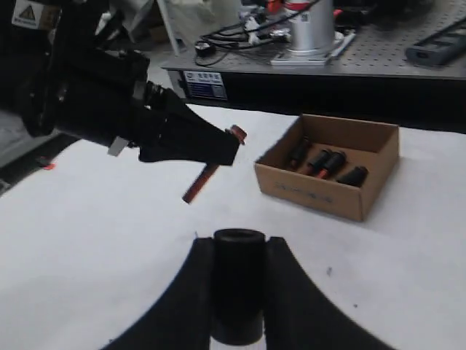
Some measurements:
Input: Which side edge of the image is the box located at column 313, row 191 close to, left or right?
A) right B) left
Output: A)
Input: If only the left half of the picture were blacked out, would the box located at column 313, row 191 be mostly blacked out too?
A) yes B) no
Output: B)
